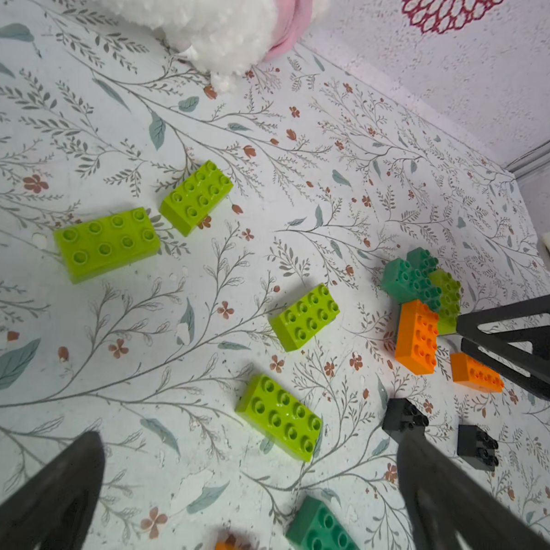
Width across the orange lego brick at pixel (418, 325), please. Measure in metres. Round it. 0.04 m
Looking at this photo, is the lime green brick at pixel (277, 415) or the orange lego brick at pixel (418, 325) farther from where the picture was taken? the orange lego brick
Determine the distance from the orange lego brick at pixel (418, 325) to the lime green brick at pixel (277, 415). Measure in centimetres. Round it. 18 cm
